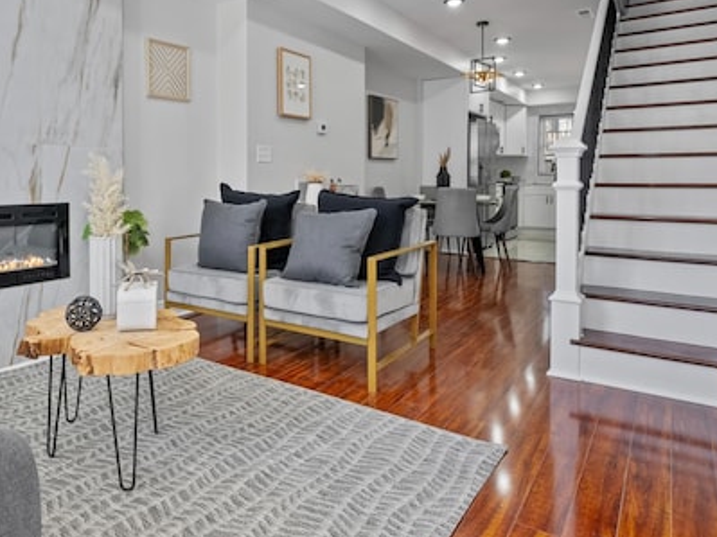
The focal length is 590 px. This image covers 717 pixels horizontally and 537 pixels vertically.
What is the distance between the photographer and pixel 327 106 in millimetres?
5691

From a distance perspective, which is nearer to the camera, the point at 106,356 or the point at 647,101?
the point at 106,356

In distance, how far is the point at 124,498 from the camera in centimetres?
190

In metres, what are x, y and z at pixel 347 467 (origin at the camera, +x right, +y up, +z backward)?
(-0.05, -0.74, -2.23)

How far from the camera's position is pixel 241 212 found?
365 centimetres

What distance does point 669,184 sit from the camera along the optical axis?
13.1ft

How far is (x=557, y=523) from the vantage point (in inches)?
78.3

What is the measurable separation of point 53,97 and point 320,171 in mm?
2807

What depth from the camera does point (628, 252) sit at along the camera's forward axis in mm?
3720

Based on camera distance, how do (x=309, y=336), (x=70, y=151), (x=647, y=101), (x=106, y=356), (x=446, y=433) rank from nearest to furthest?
(x=106, y=356)
(x=446, y=433)
(x=70, y=151)
(x=309, y=336)
(x=647, y=101)

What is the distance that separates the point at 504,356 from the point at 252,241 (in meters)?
1.68

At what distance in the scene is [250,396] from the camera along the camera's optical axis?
2868 millimetres

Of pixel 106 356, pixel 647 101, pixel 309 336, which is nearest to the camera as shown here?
pixel 106 356

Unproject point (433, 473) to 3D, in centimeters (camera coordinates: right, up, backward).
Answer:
(26, -74, -223)

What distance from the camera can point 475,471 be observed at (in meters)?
2.26

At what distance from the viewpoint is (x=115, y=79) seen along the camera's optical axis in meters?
3.60

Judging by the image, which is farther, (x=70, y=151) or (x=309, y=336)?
(x=309, y=336)

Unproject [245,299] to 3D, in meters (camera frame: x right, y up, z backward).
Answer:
(-0.68, -0.18, -3.45)

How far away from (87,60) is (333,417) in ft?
8.60

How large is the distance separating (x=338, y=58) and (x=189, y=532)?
501 cm

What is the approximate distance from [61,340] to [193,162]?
9.03 ft

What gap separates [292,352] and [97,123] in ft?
6.27

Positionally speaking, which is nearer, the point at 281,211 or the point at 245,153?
the point at 281,211
